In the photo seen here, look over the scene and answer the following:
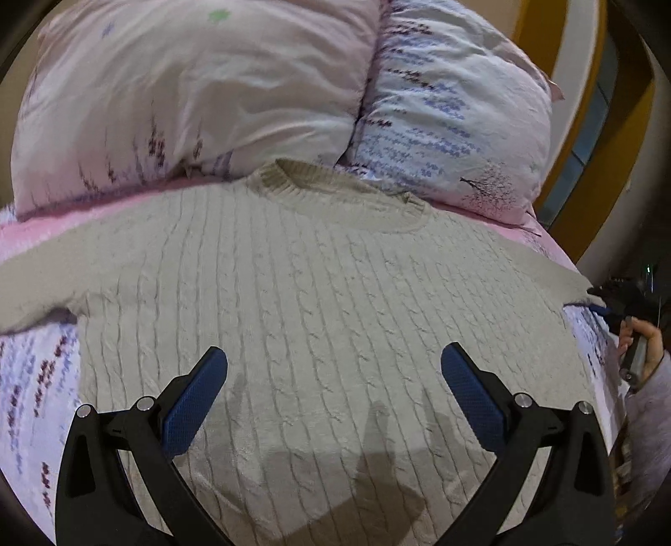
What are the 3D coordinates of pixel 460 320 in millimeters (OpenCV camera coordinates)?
(109, 38, 203)

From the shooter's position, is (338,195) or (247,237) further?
(338,195)

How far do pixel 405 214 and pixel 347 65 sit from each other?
194mm

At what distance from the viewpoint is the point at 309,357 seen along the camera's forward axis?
149 millimetres

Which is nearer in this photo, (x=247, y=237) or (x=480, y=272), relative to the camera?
(x=247, y=237)

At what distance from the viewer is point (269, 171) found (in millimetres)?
244

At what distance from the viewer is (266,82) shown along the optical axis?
0.613 feet

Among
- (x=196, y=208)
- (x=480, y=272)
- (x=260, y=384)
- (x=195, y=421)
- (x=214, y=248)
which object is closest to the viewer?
(x=195, y=421)

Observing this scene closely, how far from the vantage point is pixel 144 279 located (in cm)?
15.1

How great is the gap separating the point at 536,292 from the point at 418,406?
262 mm

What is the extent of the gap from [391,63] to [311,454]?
40.5 centimetres

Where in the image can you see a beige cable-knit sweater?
[319,286]

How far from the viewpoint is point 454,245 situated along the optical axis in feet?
0.94

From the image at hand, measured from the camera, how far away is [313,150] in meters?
0.26

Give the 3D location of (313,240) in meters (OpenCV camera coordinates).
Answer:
(-0.018, -0.031, 0.226)

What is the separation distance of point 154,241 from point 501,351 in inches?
12.27

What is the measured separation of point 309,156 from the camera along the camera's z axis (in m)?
0.26

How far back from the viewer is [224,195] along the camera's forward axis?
0.24 metres
